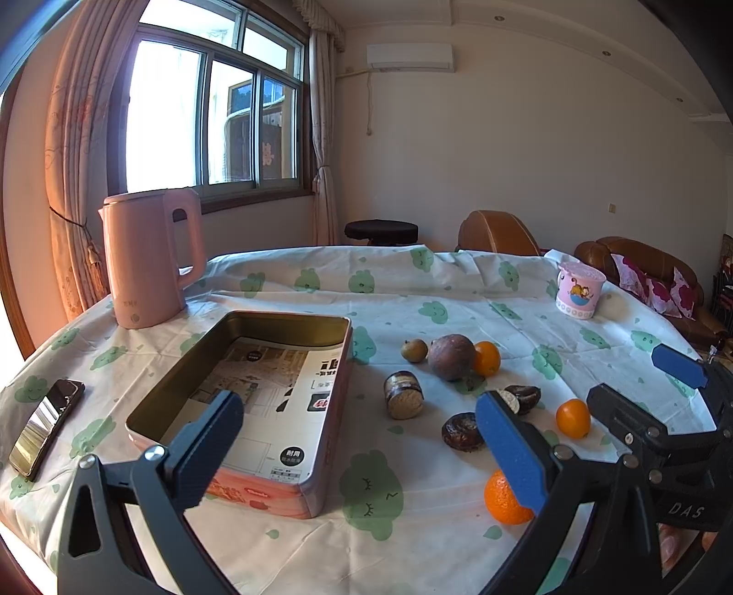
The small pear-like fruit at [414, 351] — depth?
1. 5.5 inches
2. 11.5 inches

2

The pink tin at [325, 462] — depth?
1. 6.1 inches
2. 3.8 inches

1

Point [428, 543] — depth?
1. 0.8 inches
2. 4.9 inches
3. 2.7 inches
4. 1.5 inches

2

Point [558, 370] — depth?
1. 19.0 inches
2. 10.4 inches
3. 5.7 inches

2

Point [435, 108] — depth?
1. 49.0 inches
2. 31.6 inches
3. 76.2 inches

3

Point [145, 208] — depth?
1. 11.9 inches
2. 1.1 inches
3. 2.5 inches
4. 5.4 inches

1

